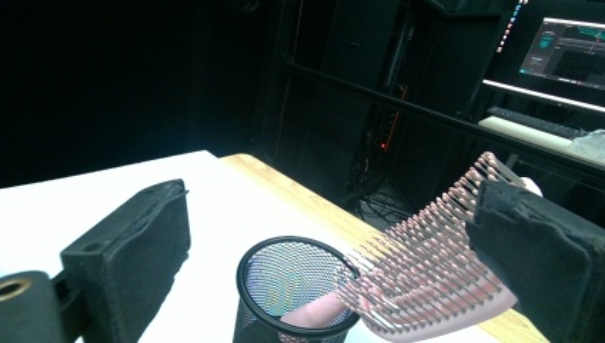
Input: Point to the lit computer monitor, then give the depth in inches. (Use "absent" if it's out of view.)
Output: (570, 55), 46.3 inches
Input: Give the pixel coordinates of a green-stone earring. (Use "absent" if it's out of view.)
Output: absent
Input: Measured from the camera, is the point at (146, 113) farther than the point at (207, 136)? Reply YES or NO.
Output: NO
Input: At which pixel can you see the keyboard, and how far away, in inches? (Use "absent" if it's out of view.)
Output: (532, 123), 46.2 inches
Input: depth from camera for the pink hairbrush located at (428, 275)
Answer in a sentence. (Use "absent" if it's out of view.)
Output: The distance from the camera to the pink hairbrush located at (428, 275) is 6.0 inches.
